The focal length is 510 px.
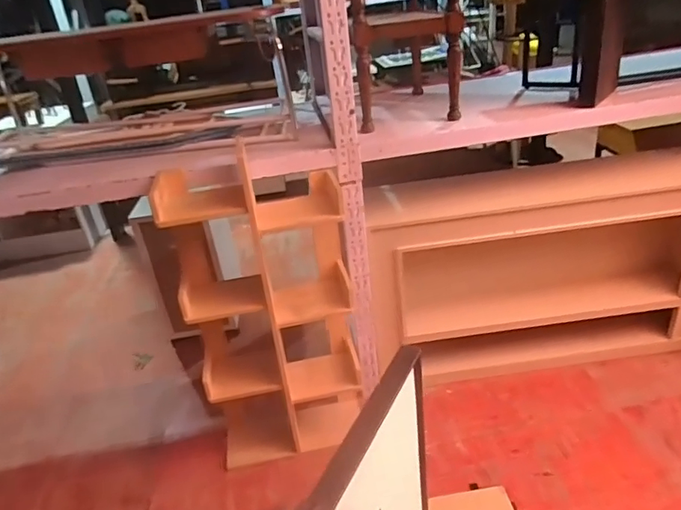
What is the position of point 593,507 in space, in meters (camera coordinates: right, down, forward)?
(0.777, 0.777, 1.571)

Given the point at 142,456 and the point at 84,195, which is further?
the point at 142,456

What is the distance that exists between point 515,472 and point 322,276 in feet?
3.126

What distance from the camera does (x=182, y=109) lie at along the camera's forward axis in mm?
2025

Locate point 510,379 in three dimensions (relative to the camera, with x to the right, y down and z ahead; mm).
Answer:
(693, 507, 2077)

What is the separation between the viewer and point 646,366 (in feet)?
6.666

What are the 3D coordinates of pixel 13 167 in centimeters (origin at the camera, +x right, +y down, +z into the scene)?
(-118.4, -31.8, 184.5)

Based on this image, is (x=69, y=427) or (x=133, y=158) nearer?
(x=133, y=158)

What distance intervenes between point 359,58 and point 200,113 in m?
0.683

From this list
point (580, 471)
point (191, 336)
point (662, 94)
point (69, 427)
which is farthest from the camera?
point (191, 336)

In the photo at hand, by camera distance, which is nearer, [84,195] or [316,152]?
[84,195]

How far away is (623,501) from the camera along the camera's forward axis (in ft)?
5.192

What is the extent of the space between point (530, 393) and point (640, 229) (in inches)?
30.65

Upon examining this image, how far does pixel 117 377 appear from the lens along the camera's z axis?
242.7cm

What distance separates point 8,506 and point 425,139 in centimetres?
188.4

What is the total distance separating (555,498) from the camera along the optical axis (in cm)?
159.5

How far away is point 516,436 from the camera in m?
1.999

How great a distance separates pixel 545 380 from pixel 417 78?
133.3 cm

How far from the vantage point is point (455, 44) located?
1.669 metres

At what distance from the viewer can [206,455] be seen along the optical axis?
6.421 feet

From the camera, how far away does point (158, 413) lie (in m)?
2.284

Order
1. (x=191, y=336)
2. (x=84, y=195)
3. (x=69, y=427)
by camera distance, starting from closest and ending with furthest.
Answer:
(x=84, y=195) → (x=69, y=427) → (x=191, y=336)

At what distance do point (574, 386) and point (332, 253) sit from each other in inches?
45.30
